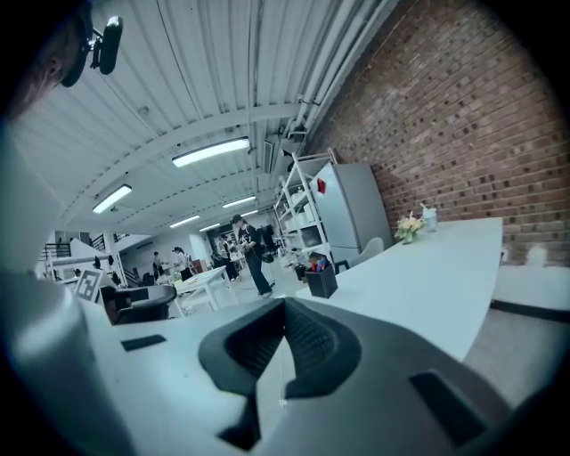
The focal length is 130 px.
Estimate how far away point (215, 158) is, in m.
2.488
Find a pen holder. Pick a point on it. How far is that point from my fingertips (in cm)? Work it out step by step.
Where the fingertips would meet: at (277, 294), depth ≈ 10.7 cm
Pen holder: at (321, 282), depth ≈ 49.5 cm
Forward = object depth − fingertip depth = 49.5 − 10.7 = 38.8 cm
Right of the fingertips ≈ 14.7 cm
Down from the fingertips ≈ 14.9 cm
Distance = √(forward² + right² + down²) = √(38.8² + 14.7² + 14.9²) = 44.1 cm
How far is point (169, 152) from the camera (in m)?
1.712
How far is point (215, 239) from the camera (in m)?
4.507
